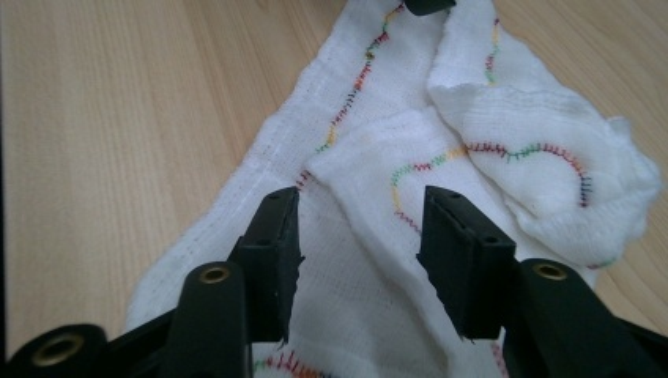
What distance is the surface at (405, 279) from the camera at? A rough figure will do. The camera sees the surface at (405, 279) at a depth of 12 centimeters.
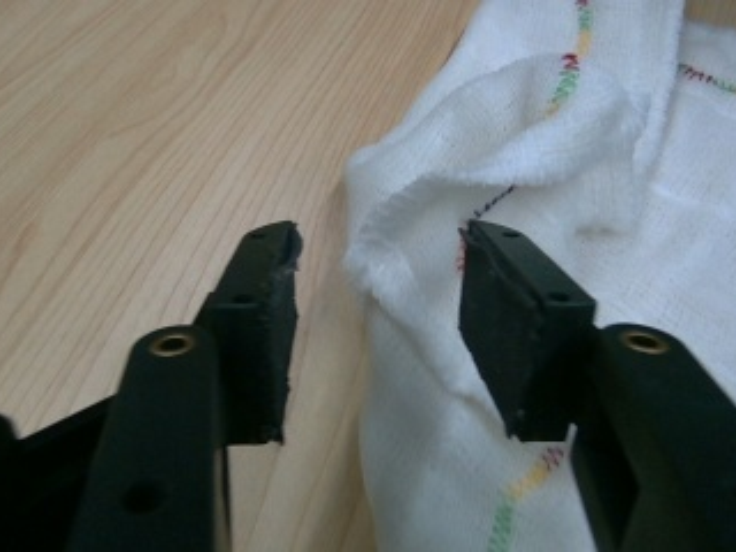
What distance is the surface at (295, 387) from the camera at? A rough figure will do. The camera sees the surface at (295, 387) at a depth of 14 centimeters.
